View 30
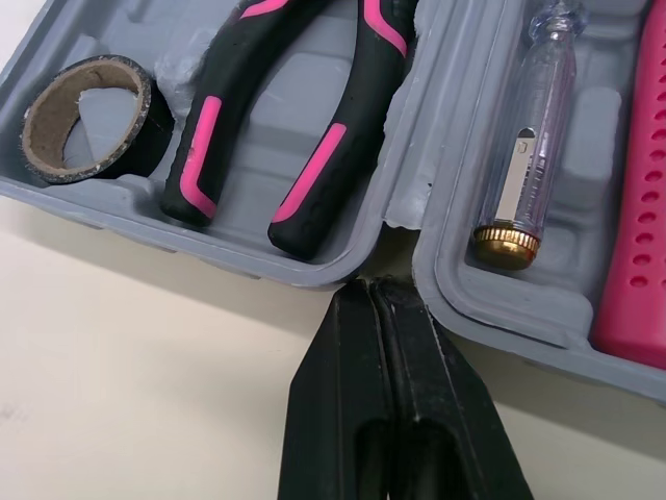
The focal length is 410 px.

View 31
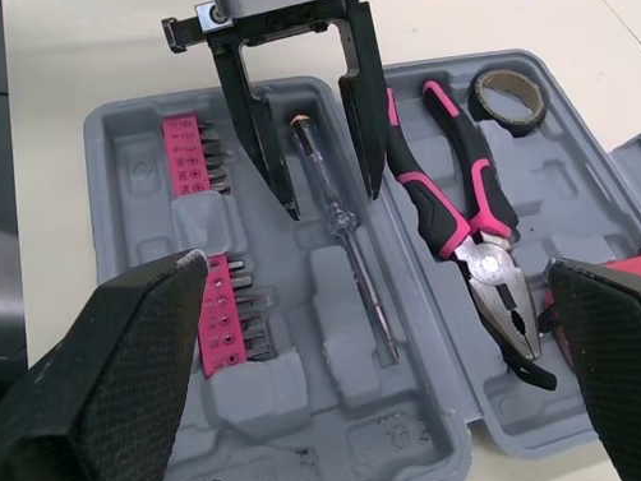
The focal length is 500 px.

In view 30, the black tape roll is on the left.
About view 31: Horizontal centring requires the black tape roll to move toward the left.
